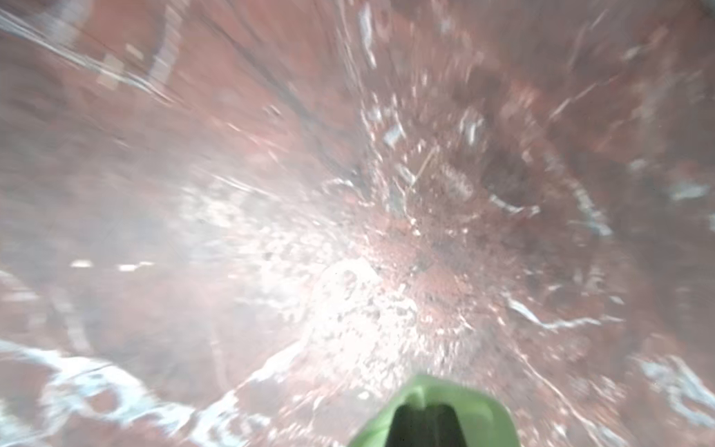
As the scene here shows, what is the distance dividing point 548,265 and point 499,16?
0.075 metres

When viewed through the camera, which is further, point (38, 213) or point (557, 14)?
point (38, 213)

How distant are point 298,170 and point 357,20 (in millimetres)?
47

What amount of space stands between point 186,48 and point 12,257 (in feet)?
0.299

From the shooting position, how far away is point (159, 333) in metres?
0.175

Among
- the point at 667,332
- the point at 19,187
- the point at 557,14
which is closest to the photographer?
the point at 557,14

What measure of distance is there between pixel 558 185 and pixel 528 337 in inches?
1.92

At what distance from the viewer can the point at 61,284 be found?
176mm

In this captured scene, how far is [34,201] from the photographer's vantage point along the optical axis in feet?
0.556

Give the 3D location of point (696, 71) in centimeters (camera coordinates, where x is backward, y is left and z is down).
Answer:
(-12.2, -10.1, -4.2)

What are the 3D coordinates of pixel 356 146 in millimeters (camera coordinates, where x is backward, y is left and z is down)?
(-146, 0, -23)

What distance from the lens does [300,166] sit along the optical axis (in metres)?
0.151

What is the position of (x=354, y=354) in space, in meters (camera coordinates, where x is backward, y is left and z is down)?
(-0.166, 0.000, 0.040)

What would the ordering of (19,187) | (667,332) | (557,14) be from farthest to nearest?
(19,187) > (667,332) > (557,14)

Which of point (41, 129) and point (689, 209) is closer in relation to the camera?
point (689, 209)

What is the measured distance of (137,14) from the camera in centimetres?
14.7

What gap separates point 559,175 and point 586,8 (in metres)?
0.047

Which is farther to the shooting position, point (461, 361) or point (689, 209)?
point (461, 361)

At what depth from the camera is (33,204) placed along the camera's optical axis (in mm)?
170

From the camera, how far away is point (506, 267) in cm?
14.8

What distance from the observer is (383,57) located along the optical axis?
0.137 m

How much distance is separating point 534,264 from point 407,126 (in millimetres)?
58

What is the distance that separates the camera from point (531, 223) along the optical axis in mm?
143
